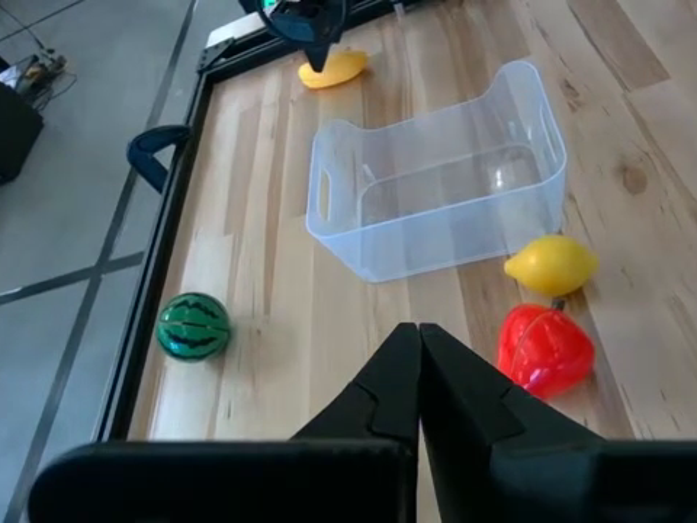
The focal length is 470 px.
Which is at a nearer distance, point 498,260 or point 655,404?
point 655,404

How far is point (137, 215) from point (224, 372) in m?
2.19

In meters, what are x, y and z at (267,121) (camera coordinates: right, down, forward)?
(-0.105, -0.184, 0.630)

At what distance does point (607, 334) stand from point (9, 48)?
524.7cm

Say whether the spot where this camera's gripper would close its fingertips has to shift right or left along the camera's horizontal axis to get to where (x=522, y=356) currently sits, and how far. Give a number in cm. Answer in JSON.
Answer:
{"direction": "right", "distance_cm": 9.0}

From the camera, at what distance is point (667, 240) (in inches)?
12.78

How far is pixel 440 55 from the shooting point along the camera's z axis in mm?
556

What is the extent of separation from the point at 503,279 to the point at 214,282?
11.59 inches

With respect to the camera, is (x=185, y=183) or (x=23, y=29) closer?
(x=185, y=183)

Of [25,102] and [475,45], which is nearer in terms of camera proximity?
[475,45]

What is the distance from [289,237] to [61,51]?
4.81 meters

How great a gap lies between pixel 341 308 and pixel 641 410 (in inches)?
9.33

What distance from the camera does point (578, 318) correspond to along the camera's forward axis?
321 mm

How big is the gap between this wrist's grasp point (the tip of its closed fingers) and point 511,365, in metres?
0.21

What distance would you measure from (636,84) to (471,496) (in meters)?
0.47

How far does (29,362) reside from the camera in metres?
2.09

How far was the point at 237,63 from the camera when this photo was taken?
0.73 m

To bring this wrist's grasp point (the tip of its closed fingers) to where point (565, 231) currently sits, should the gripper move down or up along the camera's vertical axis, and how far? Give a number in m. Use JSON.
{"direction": "up", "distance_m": 0.044}

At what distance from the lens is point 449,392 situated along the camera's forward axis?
7.4cm

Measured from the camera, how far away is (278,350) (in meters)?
0.42

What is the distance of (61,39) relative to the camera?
4.41 metres

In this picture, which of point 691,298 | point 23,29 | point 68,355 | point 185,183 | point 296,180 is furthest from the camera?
point 23,29

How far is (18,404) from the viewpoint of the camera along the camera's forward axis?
1.97 m

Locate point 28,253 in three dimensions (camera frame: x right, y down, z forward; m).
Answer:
(-1.700, -0.042, 2.614)

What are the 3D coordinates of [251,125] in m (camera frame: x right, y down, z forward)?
(-0.127, -0.181, 0.638)

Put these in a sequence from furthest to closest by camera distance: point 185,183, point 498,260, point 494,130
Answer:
point 185,183 > point 494,130 > point 498,260

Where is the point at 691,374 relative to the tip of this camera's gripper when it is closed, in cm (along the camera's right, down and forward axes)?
(19.5, 5.0, 16.6)
